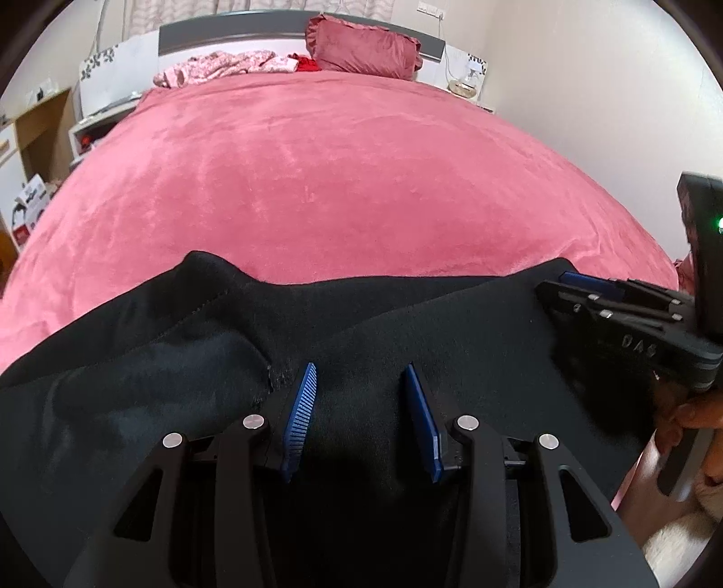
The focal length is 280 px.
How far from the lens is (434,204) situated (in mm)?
257

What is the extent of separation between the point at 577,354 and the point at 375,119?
0.472 meters

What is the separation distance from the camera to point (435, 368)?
11.9 centimetres

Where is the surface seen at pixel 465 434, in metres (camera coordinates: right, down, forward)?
(0.028, 0.036, 0.066)

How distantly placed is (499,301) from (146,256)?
0.797ft

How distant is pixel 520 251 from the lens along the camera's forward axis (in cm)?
23.3

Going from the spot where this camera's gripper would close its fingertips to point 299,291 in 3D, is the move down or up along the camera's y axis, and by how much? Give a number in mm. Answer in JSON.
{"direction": "up", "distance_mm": 40}

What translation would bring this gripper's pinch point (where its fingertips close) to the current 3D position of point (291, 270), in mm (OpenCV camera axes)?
(-45, -55, 43)

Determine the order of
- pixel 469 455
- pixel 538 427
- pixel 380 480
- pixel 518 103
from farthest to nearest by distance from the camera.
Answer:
1. pixel 518 103
2. pixel 538 427
3. pixel 380 480
4. pixel 469 455

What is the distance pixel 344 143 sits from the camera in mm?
315

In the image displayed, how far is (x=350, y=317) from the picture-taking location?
128 mm

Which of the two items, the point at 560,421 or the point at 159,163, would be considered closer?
the point at 560,421

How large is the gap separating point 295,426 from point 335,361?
4.1cm

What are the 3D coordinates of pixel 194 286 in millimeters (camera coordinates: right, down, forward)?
(-84, -7, 121)

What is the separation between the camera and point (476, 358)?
0.418 feet

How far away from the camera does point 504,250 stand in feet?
0.754

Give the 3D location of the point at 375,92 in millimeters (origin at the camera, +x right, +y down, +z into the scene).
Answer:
(38, -610, 646)

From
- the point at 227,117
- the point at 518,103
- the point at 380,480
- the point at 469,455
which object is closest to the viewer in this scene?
the point at 469,455

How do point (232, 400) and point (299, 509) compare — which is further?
point (232, 400)

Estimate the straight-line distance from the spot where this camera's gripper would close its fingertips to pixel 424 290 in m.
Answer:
0.056

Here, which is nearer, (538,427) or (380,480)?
(380,480)

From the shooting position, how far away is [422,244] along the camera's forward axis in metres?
0.213

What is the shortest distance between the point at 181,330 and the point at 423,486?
12.5cm

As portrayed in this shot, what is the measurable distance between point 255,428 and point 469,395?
9.3cm

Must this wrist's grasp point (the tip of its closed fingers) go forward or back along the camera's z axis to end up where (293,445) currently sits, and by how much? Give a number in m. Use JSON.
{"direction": "back", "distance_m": 0.060}

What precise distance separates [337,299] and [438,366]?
5.6 cm

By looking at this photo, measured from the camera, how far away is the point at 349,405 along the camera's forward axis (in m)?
0.103
